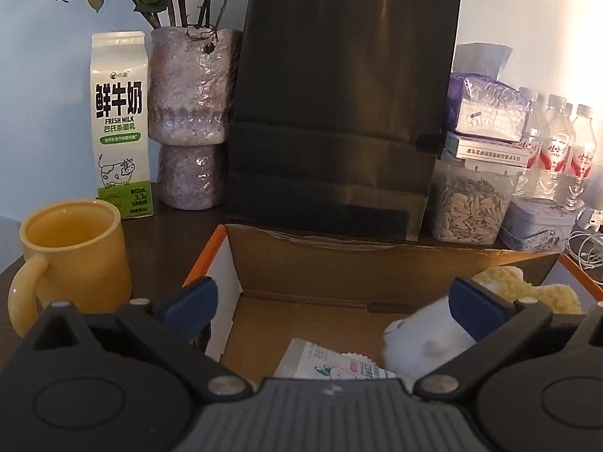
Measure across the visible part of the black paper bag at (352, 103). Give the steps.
Real span ≈ 25.2 cm
Endpoints: (235, 89), (443, 115)
Span in the image = √((443 − 235)² + (115 − 89)²) = 210 px
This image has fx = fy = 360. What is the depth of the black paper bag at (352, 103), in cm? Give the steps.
Distance = focal length × real span ÷ span in the image = 360 × 25.2 ÷ 210 = 43.2 cm
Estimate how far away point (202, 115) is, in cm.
41.9
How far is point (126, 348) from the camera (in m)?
0.077
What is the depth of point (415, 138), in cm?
43.1
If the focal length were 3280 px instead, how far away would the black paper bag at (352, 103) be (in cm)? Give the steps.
Distance = focal length × real span ÷ span in the image = 3280 × 25.2 ÷ 210 = 393.6 cm
